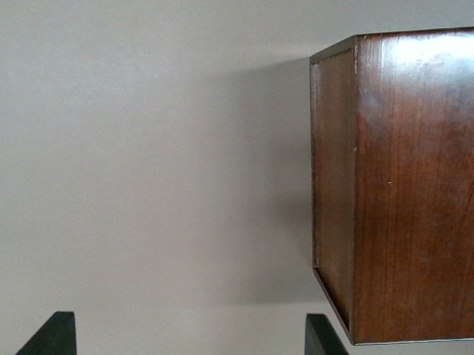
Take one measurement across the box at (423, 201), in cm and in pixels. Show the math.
Real size ≈ 33.8 cm
Opposite edges: (421, 31), (426, 338)
Apparent size = √((426 − 421)² + (338 − 31)²) = 307 px
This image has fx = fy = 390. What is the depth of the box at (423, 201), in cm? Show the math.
Depth = focal length × real size ÷ apparent size = 390 × 33.8 ÷ 307 = 42.9 cm
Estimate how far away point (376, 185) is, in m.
0.414
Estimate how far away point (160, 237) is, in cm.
65.8
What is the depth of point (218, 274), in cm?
66.9
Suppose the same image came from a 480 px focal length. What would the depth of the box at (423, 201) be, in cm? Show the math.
Depth = focal length × real size ÷ apparent size = 480 × 33.8 ÷ 307 = 52.8 cm
